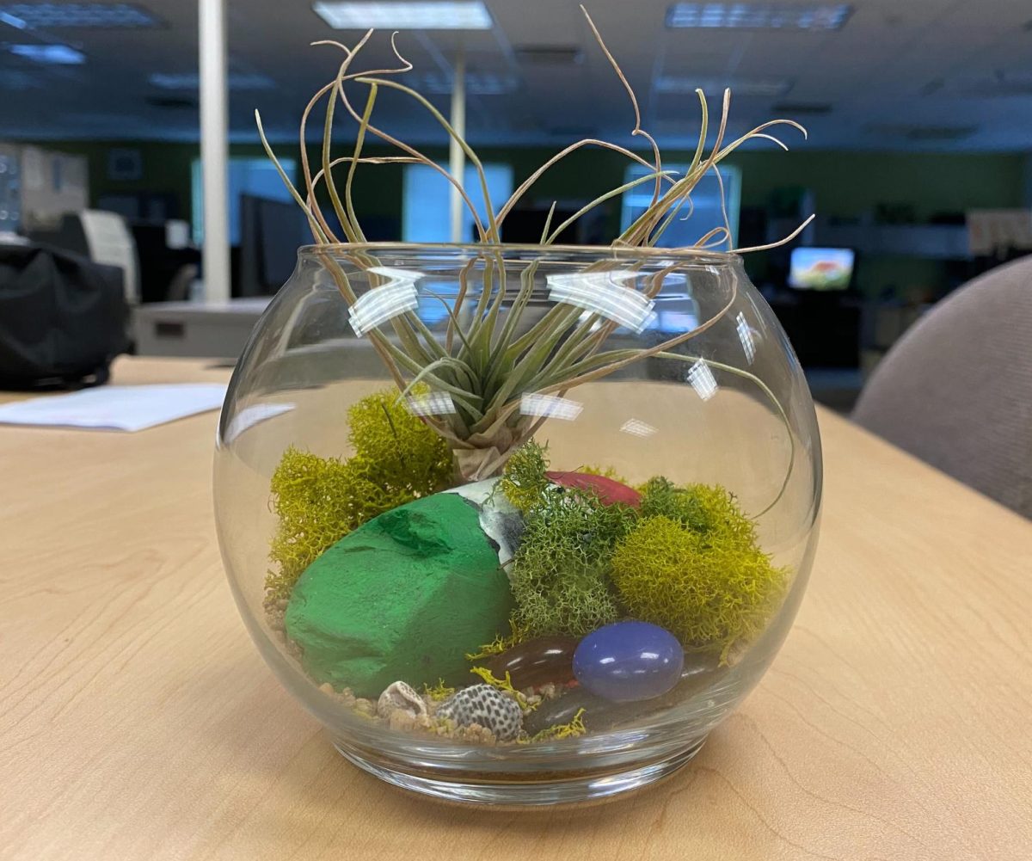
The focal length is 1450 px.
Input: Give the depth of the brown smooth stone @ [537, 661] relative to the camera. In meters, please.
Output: about 0.344 meters
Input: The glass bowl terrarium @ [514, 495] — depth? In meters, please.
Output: about 0.353 meters
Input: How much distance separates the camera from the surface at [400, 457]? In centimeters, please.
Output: about 38.6 centimeters
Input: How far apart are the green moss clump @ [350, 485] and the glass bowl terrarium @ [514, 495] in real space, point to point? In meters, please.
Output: about 0.052 meters
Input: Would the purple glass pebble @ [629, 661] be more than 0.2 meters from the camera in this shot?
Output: yes
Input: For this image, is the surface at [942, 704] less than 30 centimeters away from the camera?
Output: no
